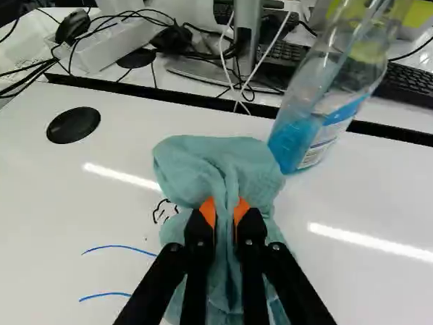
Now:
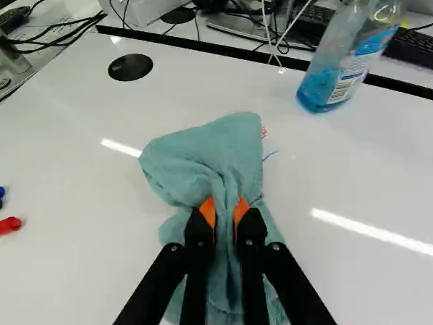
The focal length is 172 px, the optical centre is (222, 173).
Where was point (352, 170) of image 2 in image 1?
[337, 257]
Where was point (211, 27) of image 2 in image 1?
[171, 71]
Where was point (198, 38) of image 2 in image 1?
[154, 85]
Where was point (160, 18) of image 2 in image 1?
[115, 62]
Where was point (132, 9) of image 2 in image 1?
[79, 56]
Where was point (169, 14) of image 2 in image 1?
[126, 57]
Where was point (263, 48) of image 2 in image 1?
[227, 94]
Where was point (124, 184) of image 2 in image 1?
[41, 303]
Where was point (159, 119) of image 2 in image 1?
[97, 197]
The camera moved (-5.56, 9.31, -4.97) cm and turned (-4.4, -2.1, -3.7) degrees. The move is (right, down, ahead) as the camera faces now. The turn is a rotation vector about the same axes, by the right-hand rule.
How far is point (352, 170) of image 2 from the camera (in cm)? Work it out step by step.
Match in image 1: (337, 257)
Lens distortion: small
Corrected for the turn = (337, 257) rotated by (4.4, 2.1, 3.7) degrees = (337, 250)
Shift in y = 250 − 170 = 80 px
Pixels from centre = 250 − 173 = 77 px
Depth = (focal length × move down − pixels from centre × move ahead) / shift = (172 × 9.31 − 77 × (-4.97)) / 80 = (1601.32 − (-382.69)) / 80 = 1984.01 / 80 = 24.8 cm
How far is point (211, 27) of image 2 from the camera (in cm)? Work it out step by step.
Match in image 1: (171, 71)
Lens distortion: small
Corrected for the turn = (171, 71) rotated by (4.4, 2.1, 3.7) degrees = (183, 50)
Shift in x = 183 − 211 = -28 px
Pixels from centre = 183 − 222 = -39 px
Depth = (focal length × move right − pixels from centre × move ahead) / shift = (172 × (-5.56) − (-39) × (-4.97)) / (-28) = (-956.32 − 193.83) / (-28) = -1150.15 / (-28) = 41.1 cm
